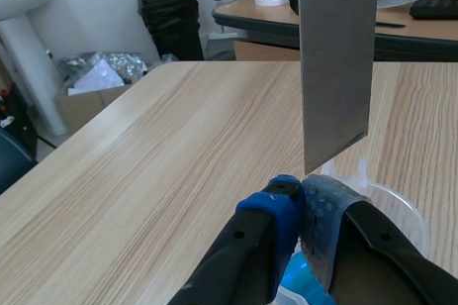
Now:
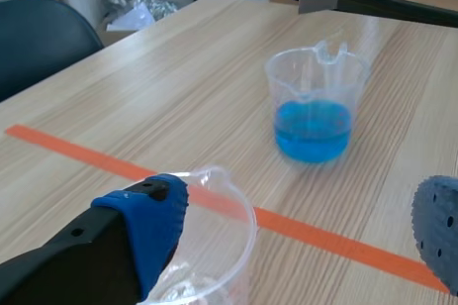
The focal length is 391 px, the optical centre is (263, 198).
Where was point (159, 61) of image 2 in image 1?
[105, 177]
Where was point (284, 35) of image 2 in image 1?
[262, 107]
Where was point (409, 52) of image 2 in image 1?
[427, 111]
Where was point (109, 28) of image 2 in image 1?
[70, 92]
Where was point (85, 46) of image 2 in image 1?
[9, 167]
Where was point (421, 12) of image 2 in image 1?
[423, 46]
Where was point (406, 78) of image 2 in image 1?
[437, 155]
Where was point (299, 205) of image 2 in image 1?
out of view
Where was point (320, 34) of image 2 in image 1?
hidden
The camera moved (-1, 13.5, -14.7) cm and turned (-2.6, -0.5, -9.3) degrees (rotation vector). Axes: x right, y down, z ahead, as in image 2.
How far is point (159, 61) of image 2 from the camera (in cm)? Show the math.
In image 1: (105, 177)
Lens distortion: small
Corrected for the turn = (105, 177) rotated by (2.6, 0.5, 9.3) degrees = (115, 134)
Parallax in y = 134 − 61 = 73 px
Pixels from centre = 134 − 198 = -64 px
Depth = (focal length × move down − pixels from centre × move ahead) / parallax = (391 × 13.5 − (-64) × (-14.7)) / 73 = (5278.5 − 940.8) / 73 = 4337.7 / 73 = 59.4 cm
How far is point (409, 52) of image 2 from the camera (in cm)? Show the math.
In image 1: (427, 111)
Lens distortion: small
Corrected for the turn = (427, 111) rotated by (2.6, 0.5, 9.3) degrees = (446, 120)
Parallax in y = 120 − 52 = 68 px
Pixels from centre = 120 − 198 = -78 px
Depth = (focal length × move down − pixels from centre × move ahead) / parallax = (391 × 13.5 − (-78) × (-14.7)) / 68 = (5278.5 − 1146.6) / 68 = 4131.9 / 68 = 60.8 cm
